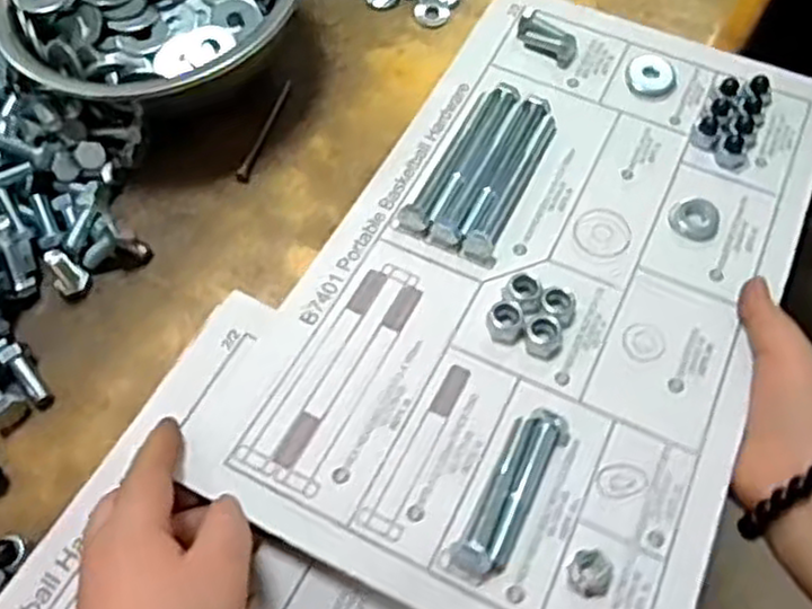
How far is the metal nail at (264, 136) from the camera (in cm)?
49.6
